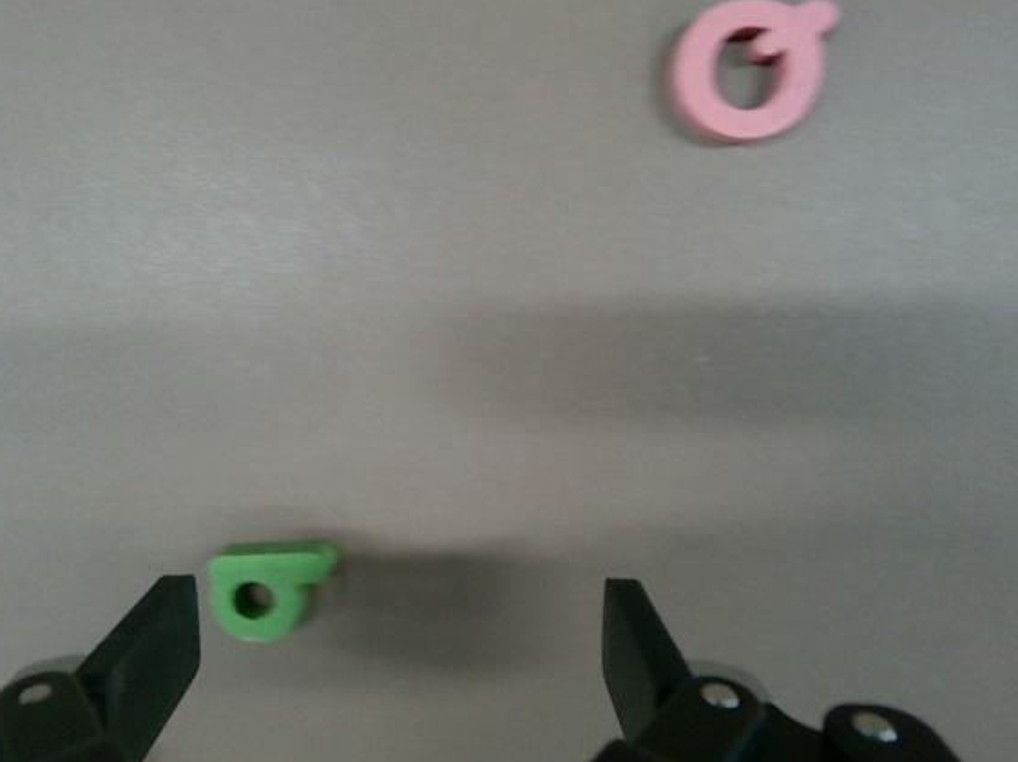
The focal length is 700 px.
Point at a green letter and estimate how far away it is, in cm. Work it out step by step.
Position in the image: (270, 587)
Edges: (209, 594), (313, 590)
Apparent span = √((313 − 209)² + (594 − 590)²) = 104 px
True span ≈ 2.7 cm
Distance from the camera = focal length × true span / apparent span = 700 × 2.7 / 104 = 18.2 cm
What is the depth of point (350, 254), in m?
0.182
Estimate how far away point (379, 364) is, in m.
0.184
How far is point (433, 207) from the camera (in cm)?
17.9
